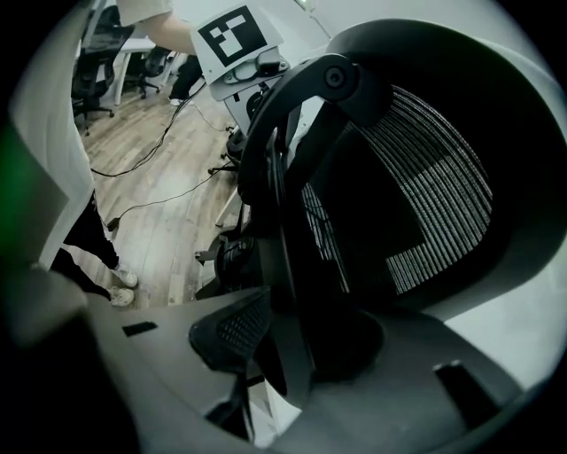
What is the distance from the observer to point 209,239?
39.78 inches
